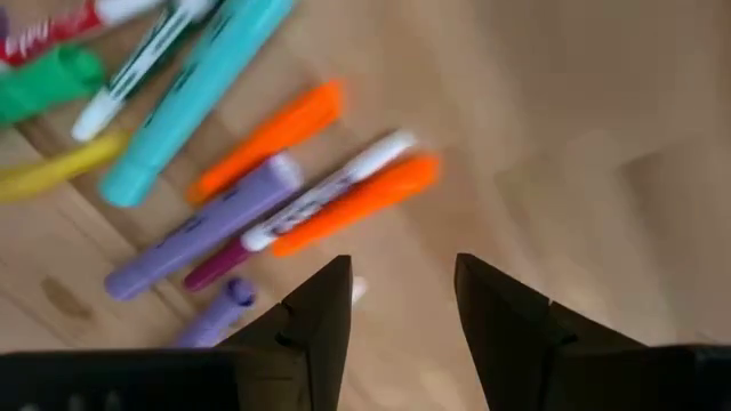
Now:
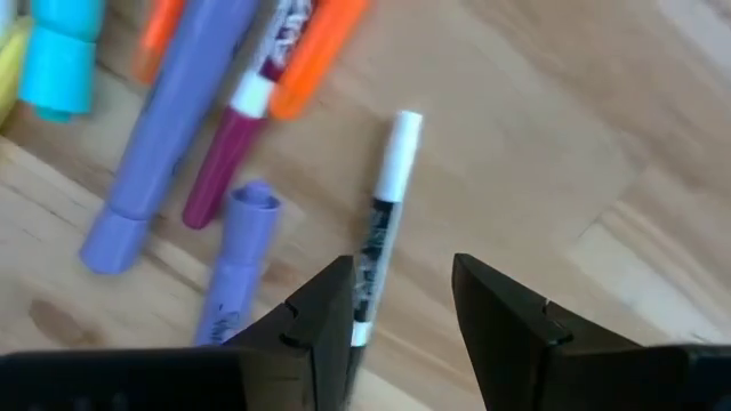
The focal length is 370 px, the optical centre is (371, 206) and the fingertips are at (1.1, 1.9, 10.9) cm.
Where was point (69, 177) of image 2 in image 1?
[107, 220]
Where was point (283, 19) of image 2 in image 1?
[294, 213]
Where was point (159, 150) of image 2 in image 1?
[186, 250]
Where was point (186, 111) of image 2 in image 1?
[212, 234]
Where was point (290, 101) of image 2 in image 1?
[285, 249]
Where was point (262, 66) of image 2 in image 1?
[272, 228]
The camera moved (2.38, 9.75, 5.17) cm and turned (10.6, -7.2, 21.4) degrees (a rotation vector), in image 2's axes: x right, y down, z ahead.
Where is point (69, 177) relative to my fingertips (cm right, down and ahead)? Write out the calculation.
Match in image 1: (107, 220)
Lens distortion: small
Corrected for the turn = (107, 220) rotated by (-10.6, 7.2, -21.4) degrees = (195, 370)
Shift in y = 370 - 177 = 193 px
Pixels from centre = 370 - 206 = 164 px
Depth = (focal length * move down - pixels from centre * move ahead) / shift = (370 * 9.75 - 164 * 5.17) / 193 = (3607.5 - 847.88) / 193 = 2759.62 / 193 = 14.3 cm
Right of the camera ≈ -11.9 cm
Down from the camera ≈ -1.1 cm
From the fingertips = (right, down, depth) - fingertips = (-11.9, -1.1, 14.3) - (1.1, 1.9, 10.9) = (-13.0, -3.0, 3.4) cm
Would closing now pinch that exact spot? no
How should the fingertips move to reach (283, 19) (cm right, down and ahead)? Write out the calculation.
Match in image 1: (294, 213)
Lens distortion: small
Corrected for the turn = (294, 213) rotated by (-10.6, 7.2, -21.4) degrees = (360, 300)
Shift in y = 300 - 19 = 281 px
Pixels from centre = 300 - 206 = 94 px
Depth = (focal length * move down - pixels from centre * move ahead) / shift = (370 * 9.75 - 94 * 5.17) / 281 = (3607.5 - 485.98) / 281 = 3121.52 / 281 = 11.1 cm
Right of the camera = (x - centre x) * depth / focal length = (283 - 371) * 11.1 / 370 = -2.6 cm
Down from the camera = (y - centre y) * depth / focal length = (19 - 206) * 11.1 / 370 = -5.6 cm
From the fingertips = (right, down, depth) - fingertips = (-2.6, -5.6, 11.1) - (1.1, 1.9, 10.9) = (-3.7, -7.5, 0.2) cm
Would closing now pinch that exact spot? no
